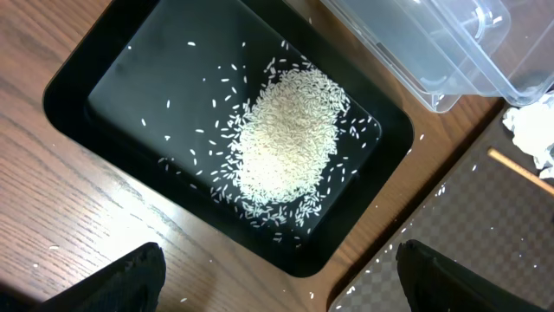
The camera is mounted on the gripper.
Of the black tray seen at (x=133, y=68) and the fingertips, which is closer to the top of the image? The black tray seen at (x=133, y=68).
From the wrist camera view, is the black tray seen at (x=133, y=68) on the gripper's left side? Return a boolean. True
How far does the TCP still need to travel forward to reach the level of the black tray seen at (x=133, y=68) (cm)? 18.5 centimeters.
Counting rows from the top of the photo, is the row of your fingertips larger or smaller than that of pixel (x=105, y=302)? Smaller.
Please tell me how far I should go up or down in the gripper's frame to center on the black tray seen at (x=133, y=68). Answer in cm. Up by 3.4 centimeters.
